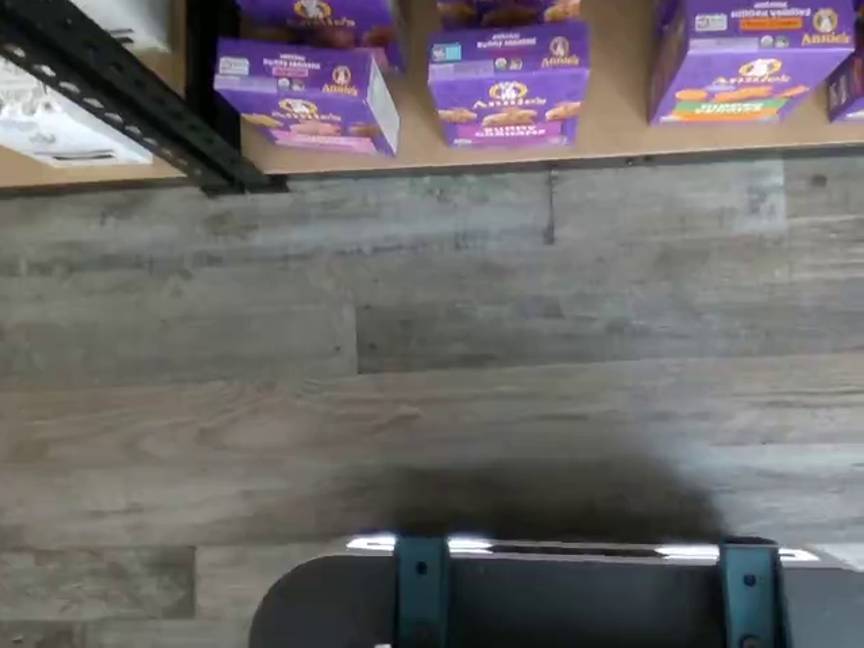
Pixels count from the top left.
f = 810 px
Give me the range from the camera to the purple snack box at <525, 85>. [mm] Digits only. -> 724
